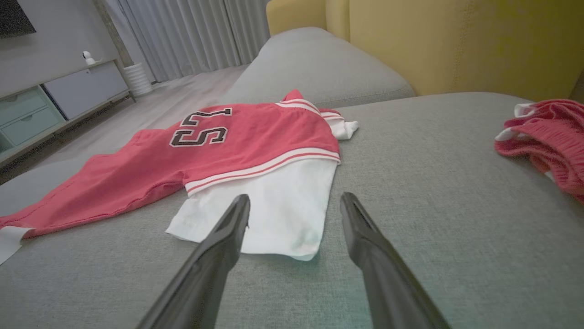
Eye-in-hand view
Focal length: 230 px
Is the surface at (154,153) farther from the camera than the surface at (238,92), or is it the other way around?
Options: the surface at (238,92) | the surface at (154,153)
the surface at (238,92)
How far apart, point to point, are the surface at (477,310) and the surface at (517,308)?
0.022 m
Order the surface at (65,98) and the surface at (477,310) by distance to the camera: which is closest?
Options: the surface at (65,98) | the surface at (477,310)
the surface at (477,310)
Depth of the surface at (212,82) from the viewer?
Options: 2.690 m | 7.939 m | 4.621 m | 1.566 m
2.690 m
